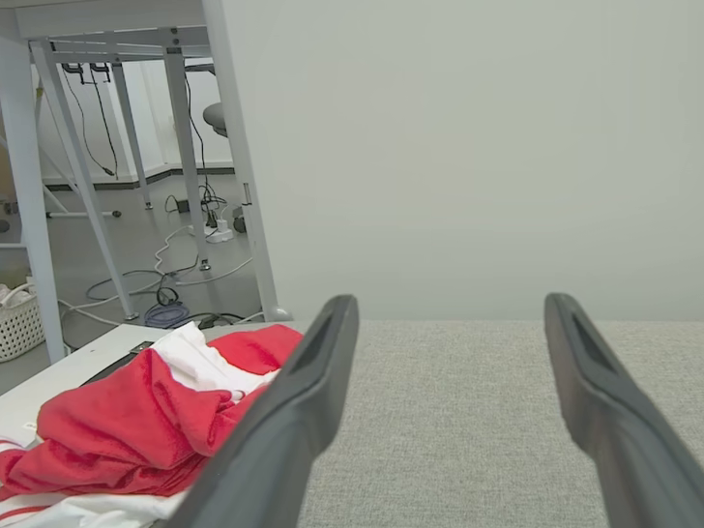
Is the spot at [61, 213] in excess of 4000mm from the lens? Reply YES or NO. NO.
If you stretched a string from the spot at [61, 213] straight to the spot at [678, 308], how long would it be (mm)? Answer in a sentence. The actual distance between the spot at [61, 213] and the spot at [678, 308] is close to 2828mm.
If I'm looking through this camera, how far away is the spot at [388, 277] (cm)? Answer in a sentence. The range from the camera to the spot at [388, 277] is 75.2cm.
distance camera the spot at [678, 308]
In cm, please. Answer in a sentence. The camera is separated from the spot at [678, 308] by 63.6cm.
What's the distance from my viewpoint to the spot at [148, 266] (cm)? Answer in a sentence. The camera sees the spot at [148, 266] at a depth of 186.0cm.
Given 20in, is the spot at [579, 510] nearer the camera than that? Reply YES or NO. YES.
